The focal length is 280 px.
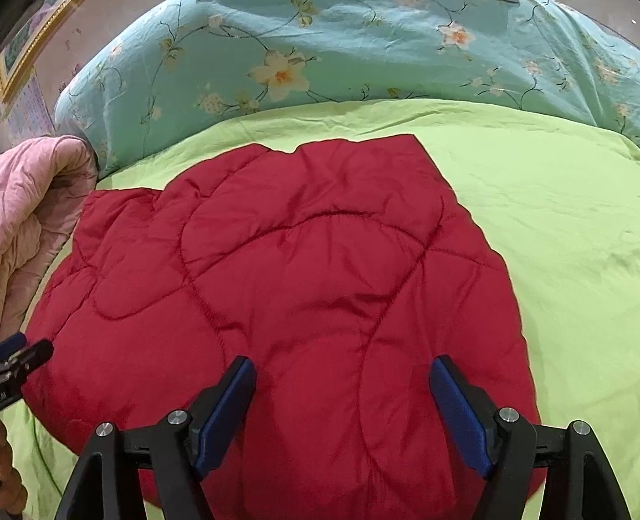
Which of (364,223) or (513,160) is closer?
(364,223)

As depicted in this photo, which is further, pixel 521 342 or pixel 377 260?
pixel 377 260

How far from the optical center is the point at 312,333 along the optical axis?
0.388 feet

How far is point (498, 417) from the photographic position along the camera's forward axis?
0.200 ft

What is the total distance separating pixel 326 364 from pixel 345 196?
10.7 centimetres

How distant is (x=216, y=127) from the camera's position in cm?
48.6

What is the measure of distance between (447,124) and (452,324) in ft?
1.35

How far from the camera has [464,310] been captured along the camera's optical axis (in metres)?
0.11

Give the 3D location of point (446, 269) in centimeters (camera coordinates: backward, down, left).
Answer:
(-12.8, 0.4, -6.1)

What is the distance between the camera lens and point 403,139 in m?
0.25

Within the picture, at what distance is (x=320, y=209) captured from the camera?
0.17 metres

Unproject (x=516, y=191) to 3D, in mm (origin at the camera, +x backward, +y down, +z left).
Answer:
(-264, -86, -227)

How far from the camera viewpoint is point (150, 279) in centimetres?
16.3

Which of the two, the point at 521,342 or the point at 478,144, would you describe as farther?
the point at 478,144

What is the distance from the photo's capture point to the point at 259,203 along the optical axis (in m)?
0.18

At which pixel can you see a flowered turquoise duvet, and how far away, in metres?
(359, 55), 0.376 metres

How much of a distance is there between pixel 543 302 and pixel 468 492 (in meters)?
0.17

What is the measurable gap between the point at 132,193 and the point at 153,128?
12.73 inches
